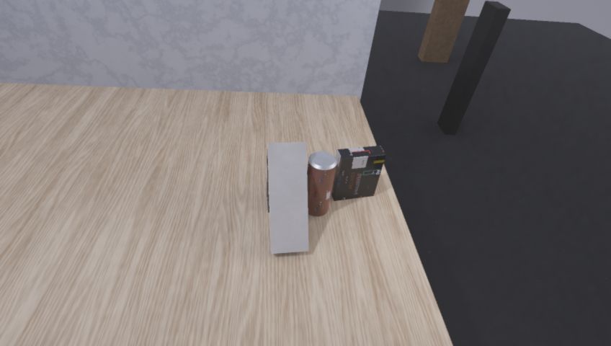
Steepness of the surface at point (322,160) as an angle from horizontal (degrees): 0
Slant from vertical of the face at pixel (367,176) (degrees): 0
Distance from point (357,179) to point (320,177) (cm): 11.5
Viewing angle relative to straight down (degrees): 49
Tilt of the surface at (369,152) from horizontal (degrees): 2
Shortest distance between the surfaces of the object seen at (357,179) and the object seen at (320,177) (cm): 2.0
